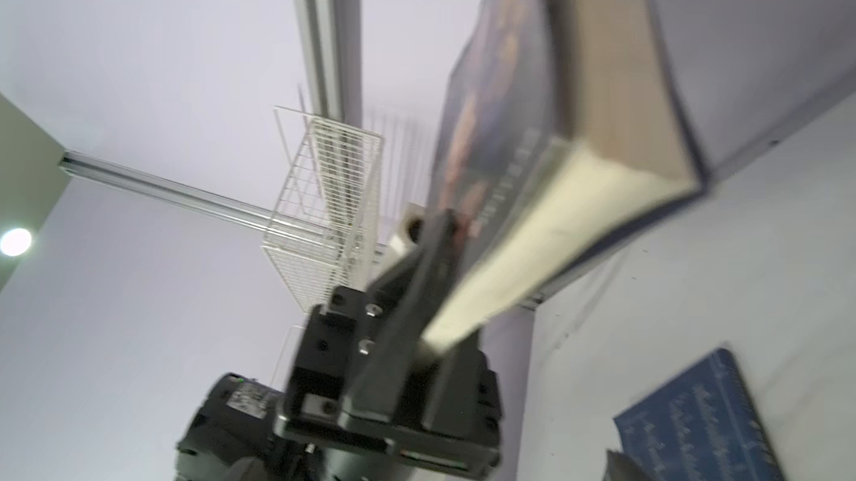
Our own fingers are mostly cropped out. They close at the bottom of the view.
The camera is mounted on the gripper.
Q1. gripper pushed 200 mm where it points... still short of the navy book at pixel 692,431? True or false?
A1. False.

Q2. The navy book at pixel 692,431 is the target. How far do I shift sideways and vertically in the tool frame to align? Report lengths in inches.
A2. Right 8 in, down 7 in.

